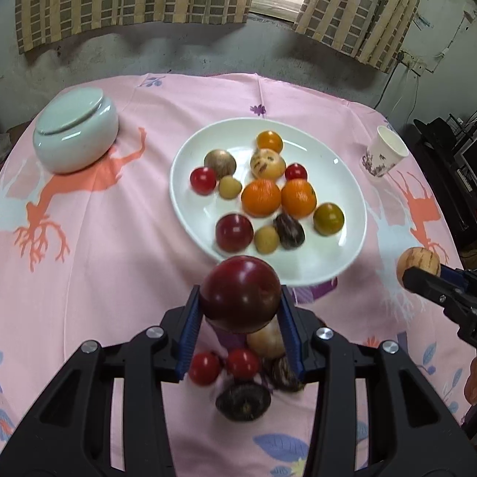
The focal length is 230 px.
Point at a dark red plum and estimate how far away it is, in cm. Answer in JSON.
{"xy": [240, 293], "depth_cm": 9.5}
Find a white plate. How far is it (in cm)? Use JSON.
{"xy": [345, 175], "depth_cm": 30.7}
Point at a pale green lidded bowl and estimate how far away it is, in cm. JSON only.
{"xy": [75, 134], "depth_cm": 20.7}
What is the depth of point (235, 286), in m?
0.096
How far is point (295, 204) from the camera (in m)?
0.248
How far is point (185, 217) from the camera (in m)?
0.222
